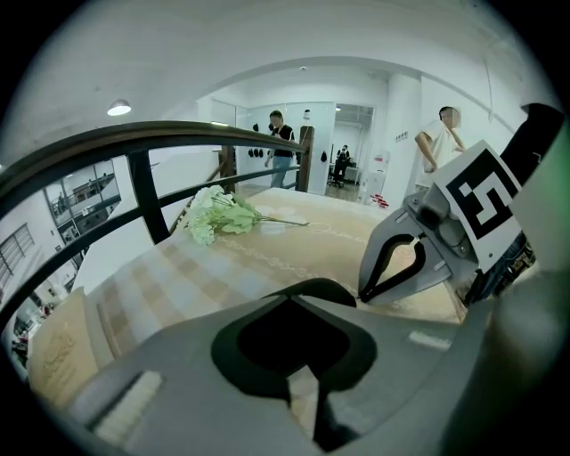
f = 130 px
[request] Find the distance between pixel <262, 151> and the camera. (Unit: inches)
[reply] approx. 138.0 inches
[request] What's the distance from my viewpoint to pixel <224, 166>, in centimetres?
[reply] approx. 207.6 centimetres
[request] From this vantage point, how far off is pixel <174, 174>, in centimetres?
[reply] approx. 137.7 centimetres
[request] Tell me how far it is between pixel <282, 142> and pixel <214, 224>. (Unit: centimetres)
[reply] approx. 86.3 centimetres
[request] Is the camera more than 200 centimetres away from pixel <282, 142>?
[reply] no
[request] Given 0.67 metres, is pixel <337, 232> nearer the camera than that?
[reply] yes
